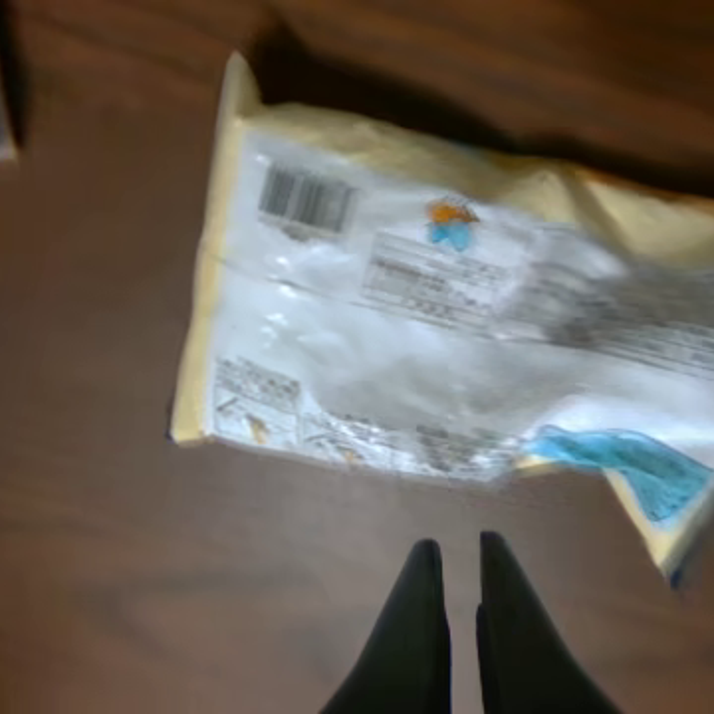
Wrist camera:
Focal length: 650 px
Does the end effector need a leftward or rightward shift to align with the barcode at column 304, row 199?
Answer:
left
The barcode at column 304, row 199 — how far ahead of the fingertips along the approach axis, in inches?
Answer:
4.9
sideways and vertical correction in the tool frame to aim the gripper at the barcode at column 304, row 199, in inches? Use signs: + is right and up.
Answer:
[-1.7, 1.3]
